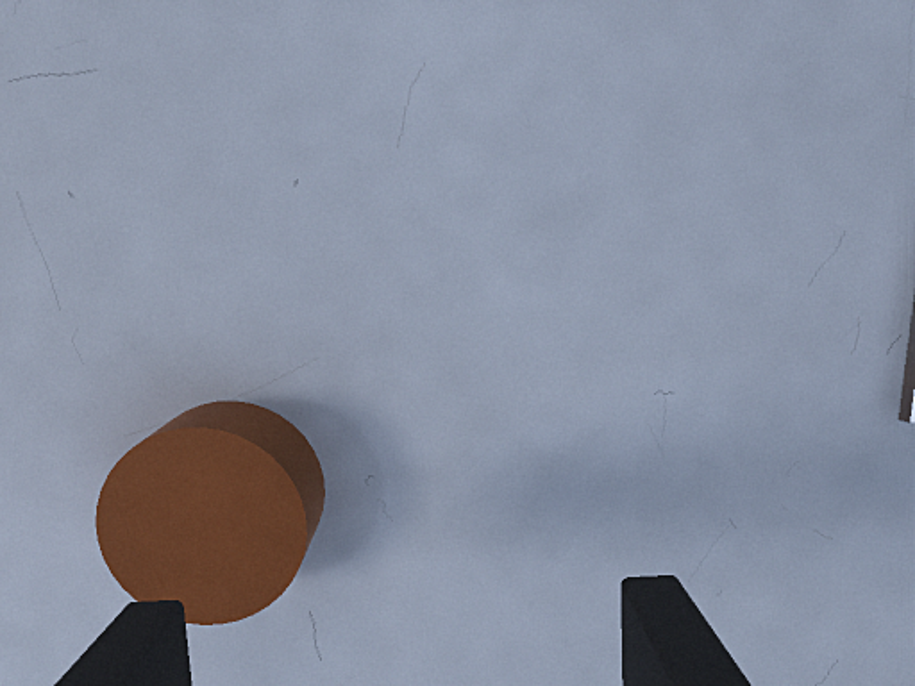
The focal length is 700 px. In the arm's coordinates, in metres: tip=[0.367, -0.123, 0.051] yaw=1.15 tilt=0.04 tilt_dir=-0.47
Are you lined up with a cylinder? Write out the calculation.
Cylinder: pixel (211, 511)
Where the gripper would land: (421, 501)
Error right in the image ≈ -0.045 m
Error up in the image ≈ 0.010 m
Image right, in the arm's axes = (cos(yaw), sin(yaw)) = (cos(1.15), sin(1.15)) = (0.408, 0.913)
Image up, in the arm's axes = (-sin(yaw), cos(yaw)) = (-0.913, 0.408)
Move = error right * image right + error up * image up = -0.045 * (0.408, 0.913) + 0.010 * (-0.913, 0.408) = (-0.027, -0.037) m
Target = tip + move = (0.367, -0.123) + (-0.027, -0.037) = (0.340, -0.160) m
Distance to move = sqrt((-0.027)^2 + (-0.037)^2) = 0.046 m
Lined up (within 0.02 m)? 0.046 >= 0.02, so no
